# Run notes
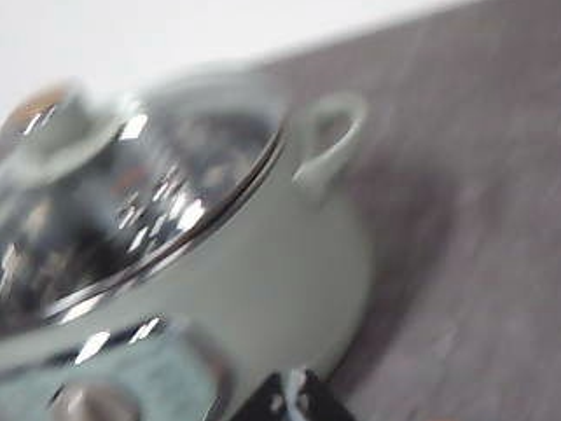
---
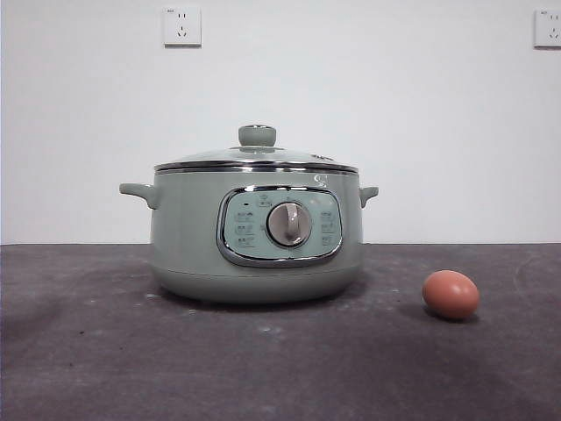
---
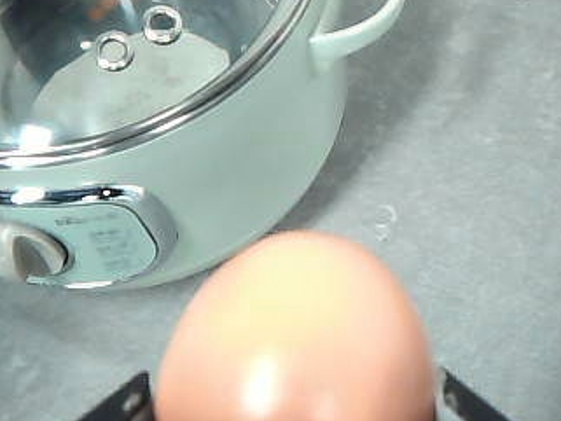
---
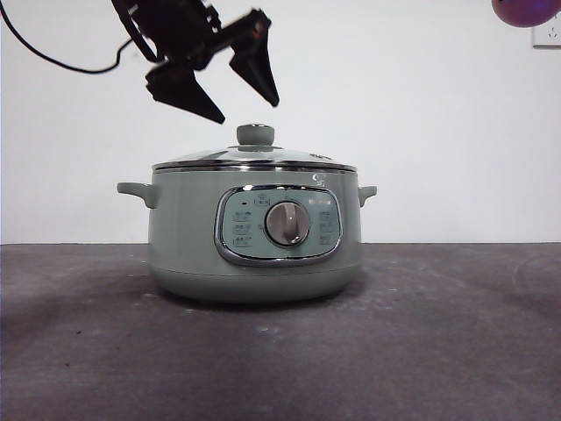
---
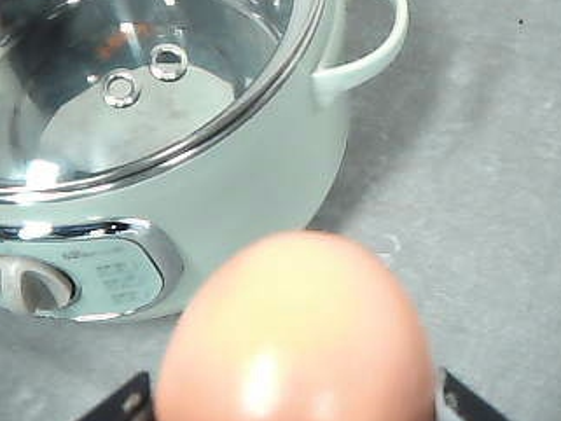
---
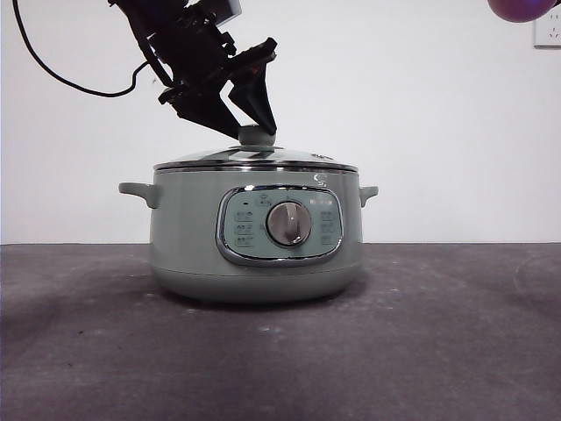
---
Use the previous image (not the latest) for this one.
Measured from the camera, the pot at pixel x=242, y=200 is 35 centimeters away.
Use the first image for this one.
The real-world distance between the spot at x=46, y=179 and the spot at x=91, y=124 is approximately 4 centimeters.
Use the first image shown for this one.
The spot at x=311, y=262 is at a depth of 40 centimeters.
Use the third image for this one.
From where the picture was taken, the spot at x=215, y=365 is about 11 centimeters away.
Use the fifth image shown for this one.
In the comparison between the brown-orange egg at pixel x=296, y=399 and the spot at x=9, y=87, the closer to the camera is the brown-orange egg at pixel x=296, y=399.
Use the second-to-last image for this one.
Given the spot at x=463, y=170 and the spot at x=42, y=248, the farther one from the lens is the spot at x=463, y=170.
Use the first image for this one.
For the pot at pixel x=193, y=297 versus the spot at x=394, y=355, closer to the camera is the pot at pixel x=193, y=297.
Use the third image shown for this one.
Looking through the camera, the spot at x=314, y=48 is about 34 centimeters away.
